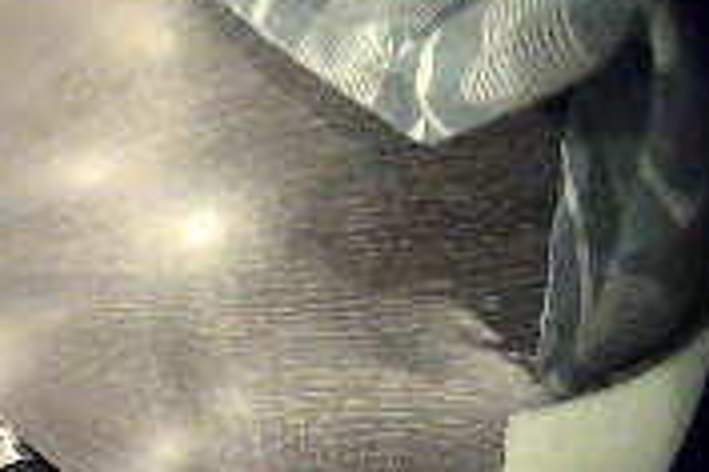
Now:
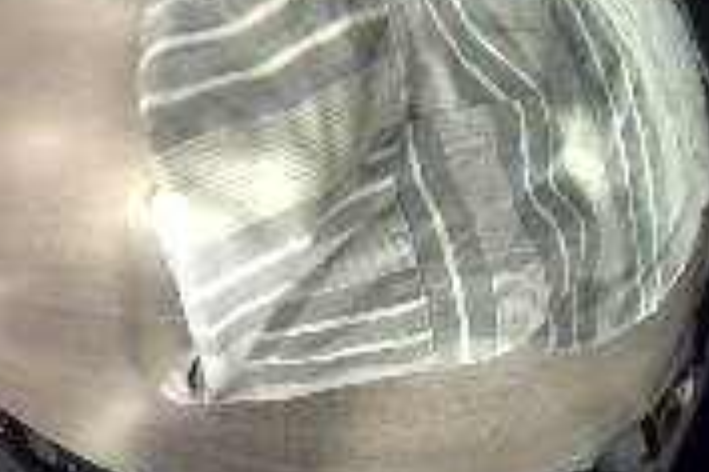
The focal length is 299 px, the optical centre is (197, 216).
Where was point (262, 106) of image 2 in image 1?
moved
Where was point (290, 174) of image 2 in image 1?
moved
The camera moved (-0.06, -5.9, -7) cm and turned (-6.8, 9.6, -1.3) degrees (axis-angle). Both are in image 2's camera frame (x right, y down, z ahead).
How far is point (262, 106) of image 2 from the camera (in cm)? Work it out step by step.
Match in image 1: it moved, so can't triangulate
Estimated depth ~ 6.2 cm
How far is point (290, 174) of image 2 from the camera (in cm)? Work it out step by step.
Match in image 1: it moved, so can't triangulate
Estimated depth ~ 6.1 cm
